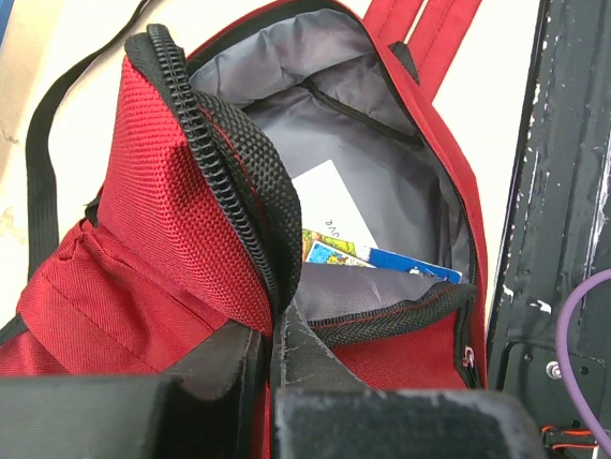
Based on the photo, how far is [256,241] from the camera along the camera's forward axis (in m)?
0.097

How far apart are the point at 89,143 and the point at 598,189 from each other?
0.453 meters

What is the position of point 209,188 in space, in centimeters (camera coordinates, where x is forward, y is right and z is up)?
(8.8, -2.0, 0.9)

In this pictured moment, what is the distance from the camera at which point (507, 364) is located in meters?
0.330

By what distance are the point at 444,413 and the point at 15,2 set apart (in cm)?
56.2

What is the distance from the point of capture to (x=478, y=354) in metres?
0.250

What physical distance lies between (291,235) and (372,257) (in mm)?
133

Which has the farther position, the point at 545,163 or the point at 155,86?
the point at 545,163

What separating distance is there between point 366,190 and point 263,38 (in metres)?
0.146

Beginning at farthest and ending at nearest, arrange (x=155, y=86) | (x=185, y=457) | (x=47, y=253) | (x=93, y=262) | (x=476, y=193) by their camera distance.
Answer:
(x=47, y=253) > (x=476, y=193) > (x=93, y=262) > (x=155, y=86) > (x=185, y=457)

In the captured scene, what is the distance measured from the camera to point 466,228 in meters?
0.267

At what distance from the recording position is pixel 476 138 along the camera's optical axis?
1.175 feet

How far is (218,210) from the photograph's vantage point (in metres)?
0.092

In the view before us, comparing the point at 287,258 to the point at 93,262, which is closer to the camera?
the point at 287,258

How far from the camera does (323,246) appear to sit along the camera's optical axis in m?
0.233

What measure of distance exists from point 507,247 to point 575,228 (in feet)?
0.176

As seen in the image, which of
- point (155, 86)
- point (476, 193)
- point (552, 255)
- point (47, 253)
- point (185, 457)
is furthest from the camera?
point (47, 253)

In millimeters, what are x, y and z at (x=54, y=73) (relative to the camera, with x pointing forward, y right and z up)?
(412, -253, 157)

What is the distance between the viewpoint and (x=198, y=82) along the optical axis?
31.4cm

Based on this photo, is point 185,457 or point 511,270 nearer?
point 185,457

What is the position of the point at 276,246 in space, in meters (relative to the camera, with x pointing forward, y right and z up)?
(0.102, -0.007, -0.004)

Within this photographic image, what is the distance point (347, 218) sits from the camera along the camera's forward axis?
261 mm

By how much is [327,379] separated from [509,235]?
0.317m
